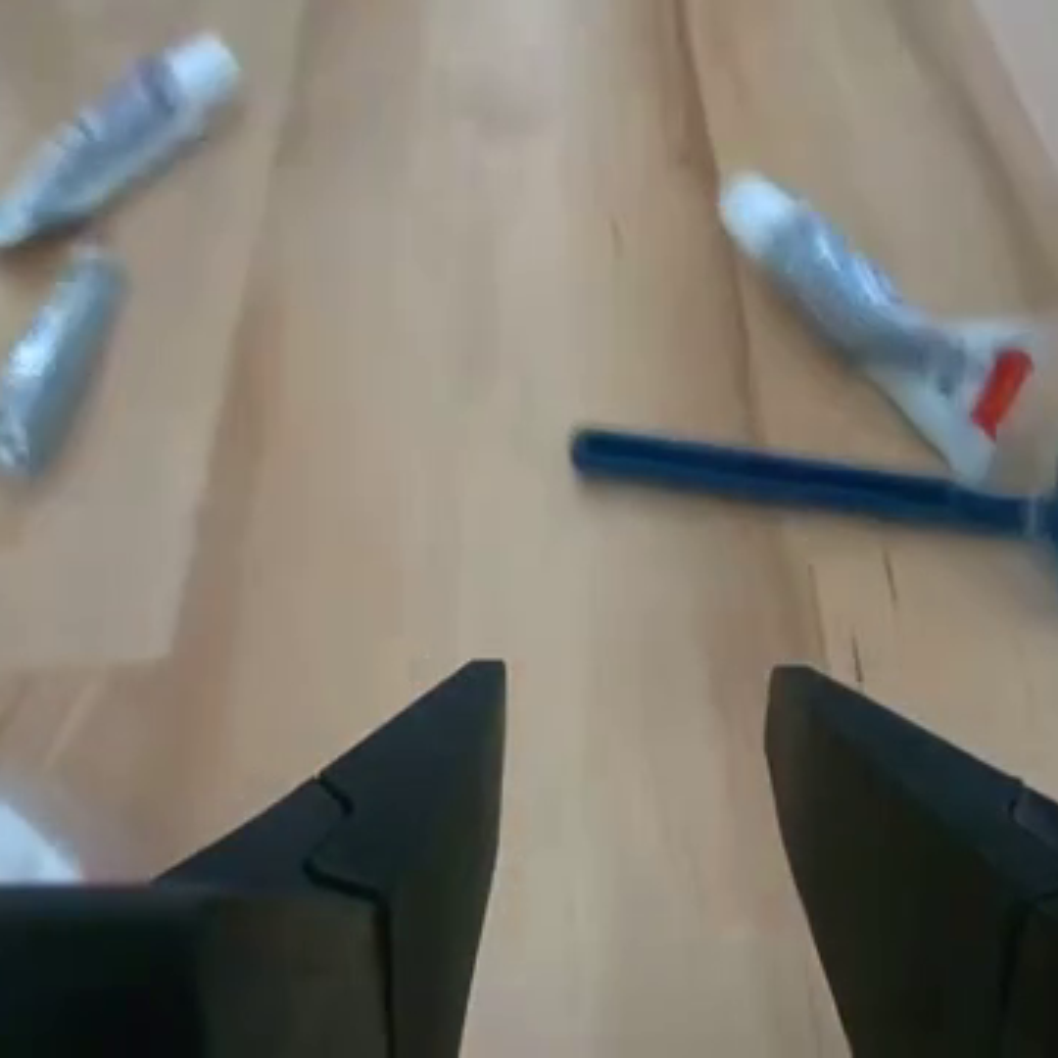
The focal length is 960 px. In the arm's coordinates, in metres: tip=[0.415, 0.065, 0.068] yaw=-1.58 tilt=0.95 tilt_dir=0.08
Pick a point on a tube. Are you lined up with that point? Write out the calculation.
Tube: pixel (868, 295)
Where the gripper would land if lowered straight down: (677, 877)
Offset right in the picture ≈ 0.052 m
Offset up in the picture ≈ 0.121 m
Picture right, in the arm's axes = (cos(yaw), sin(yaw)) = (cos(-1.58), sin(-1.58)) = (-0.009, -1.000)
Picture up, in the arm's axes = (-sin(yaw), cos(yaw)) = (1.000, -0.009)
Move = offset right * picture right + offset up * picture up = 0.052 * (-0.009, -1.000) + 0.121 * (1.000, -0.009) = (0.121, -0.053) m
Target = tip + move = (0.415, 0.065) + (0.121, -0.053) = (0.536, 0.012) m
Length of the move = sqrt(0.121^2 + (-0.053)^2) = 0.132 m
Lined up (within 0.02 m)? 0.132 >= 0.02, so no
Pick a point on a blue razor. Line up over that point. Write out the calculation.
Blue razor: pixel (839, 483)
Where the gripper would land if lowered straight down: (677, 877)
Offset right in the picture ≈ 0.041 m
Offset up in the picture ≈ 0.081 m
Picture right, in the arm's axes = (cos(yaw), sin(yaw)) = (cos(-1.58), sin(-1.58)) = (-0.009, -1.000)
Picture up, in the arm's axes = (-sin(yaw), cos(yaw)) = (1.000, -0.009)
Move = offset right * picture right + offset up * picture up = 0.041 * (-0.009, -1.000) + 0.081 * (1.000, -0.009) = (0.081, -0.042) m
Target = tip + move = (0.415, 0.065) + (0.081, -0.042) = (0.496, 0.023) m
Length of the move = sqrt(0.081^2 + (-0.042)^2) = 0.091 m
Already lined up (within 0.02 m)? 0.091 >= 0.02, so no
